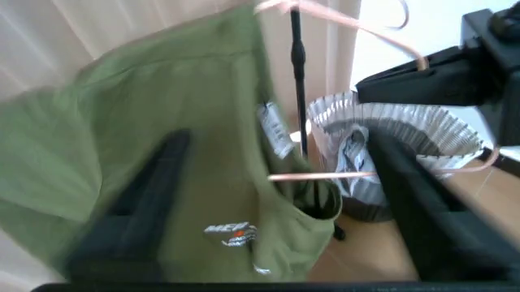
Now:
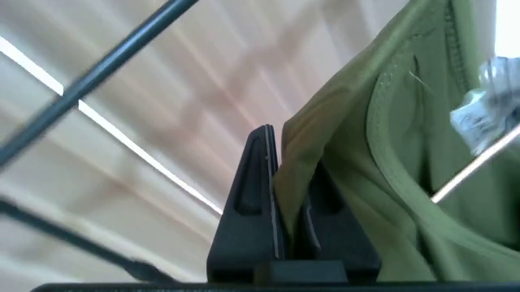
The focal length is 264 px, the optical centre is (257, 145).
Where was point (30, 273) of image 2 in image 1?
out of view
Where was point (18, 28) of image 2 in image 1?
out of view
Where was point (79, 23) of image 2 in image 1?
out of view
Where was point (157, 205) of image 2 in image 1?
out of view
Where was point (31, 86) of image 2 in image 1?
out of view
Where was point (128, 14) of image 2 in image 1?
out of view
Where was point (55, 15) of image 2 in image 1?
out of view
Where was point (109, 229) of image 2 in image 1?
out of view
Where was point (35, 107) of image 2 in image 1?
out of view
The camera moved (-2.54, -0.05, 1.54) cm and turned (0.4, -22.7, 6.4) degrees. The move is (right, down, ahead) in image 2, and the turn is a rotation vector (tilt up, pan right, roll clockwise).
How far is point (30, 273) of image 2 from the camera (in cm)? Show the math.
In image 1: out of view, so can't triangulate
Depth ≈ 68.1 cm
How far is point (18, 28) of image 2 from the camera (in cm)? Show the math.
In image 1: out of view, so can't triangulate
Depth ≈ 45.2 cm
